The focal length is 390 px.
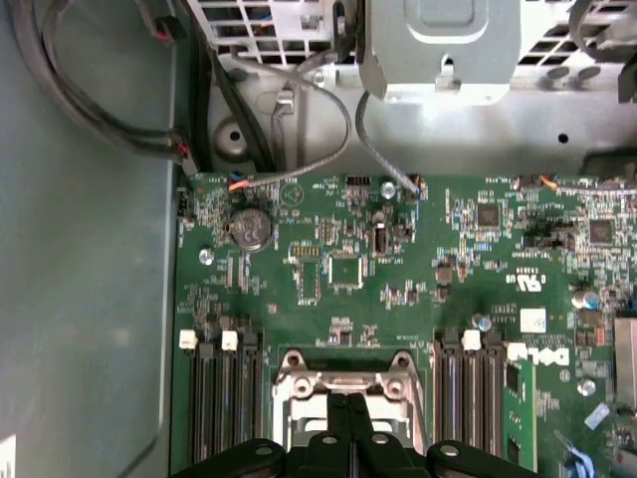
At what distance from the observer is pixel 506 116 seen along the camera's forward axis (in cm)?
22.1

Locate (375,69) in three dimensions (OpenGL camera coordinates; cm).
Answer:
(1.9, 5.8, -13.1)

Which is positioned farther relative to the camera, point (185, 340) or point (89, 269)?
point (185, 340)

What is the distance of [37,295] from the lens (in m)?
0.112

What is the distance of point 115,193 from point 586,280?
22.6 cm

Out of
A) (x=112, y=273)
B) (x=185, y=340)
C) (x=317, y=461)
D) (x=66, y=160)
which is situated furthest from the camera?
(x=185, y=340)

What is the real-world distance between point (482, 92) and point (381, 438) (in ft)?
0.364

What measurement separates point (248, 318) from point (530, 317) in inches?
5.71

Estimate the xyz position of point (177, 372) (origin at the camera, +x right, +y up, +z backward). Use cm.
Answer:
(-7.3, -6.7, -20.2)

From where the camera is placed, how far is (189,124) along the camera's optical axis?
0.710 feet

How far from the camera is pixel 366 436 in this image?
0.355 feet

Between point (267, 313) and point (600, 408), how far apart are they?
0.176m

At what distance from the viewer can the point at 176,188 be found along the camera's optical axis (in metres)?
0.207

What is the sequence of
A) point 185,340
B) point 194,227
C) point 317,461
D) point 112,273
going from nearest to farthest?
point 317,461 → point 112,273 → point 185,340 → point 194,227

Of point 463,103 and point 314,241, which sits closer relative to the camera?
point 463,103

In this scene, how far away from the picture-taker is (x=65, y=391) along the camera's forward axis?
12.4cm

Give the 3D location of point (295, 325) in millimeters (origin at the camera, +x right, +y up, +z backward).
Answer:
(-12, -42, -203)

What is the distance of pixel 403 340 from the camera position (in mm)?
201

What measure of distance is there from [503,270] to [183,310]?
0.548 feet

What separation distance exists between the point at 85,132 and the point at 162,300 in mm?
93

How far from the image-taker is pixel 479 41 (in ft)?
0.411

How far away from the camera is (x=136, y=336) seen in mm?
171

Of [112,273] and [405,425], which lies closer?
[112,273]
